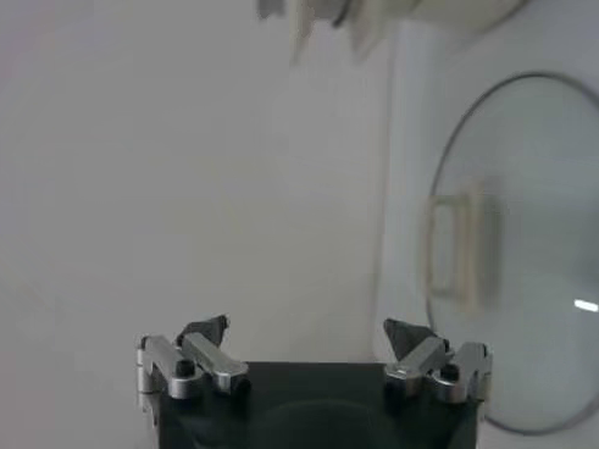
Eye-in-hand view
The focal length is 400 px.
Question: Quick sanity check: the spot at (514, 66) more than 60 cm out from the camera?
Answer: nope

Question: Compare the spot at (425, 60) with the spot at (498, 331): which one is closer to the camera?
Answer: The spot at (498, 331) is nearer.

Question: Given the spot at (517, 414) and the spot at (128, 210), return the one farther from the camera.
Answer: The spot at (128, 210) is the more distant one.

